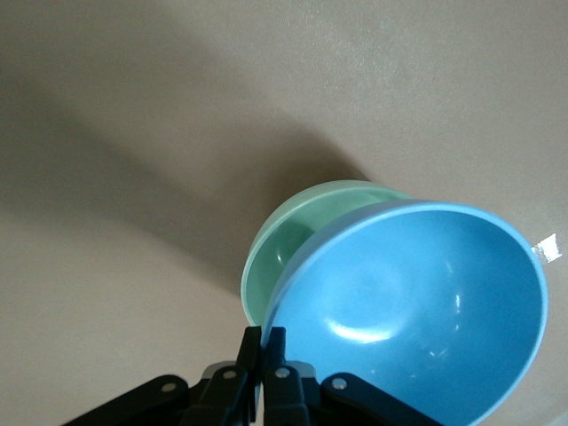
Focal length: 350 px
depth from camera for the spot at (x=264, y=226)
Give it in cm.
Looks like 21.3 centimetres.
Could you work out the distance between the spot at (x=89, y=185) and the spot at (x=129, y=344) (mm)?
About 145 millimetres.
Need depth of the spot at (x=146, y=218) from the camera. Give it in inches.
9.3 inches.
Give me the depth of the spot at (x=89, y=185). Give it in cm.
I'd say 22.0 centimetres.
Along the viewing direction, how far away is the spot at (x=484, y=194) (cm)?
Approximately 26.7 centimetres.
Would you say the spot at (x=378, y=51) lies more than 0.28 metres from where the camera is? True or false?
False
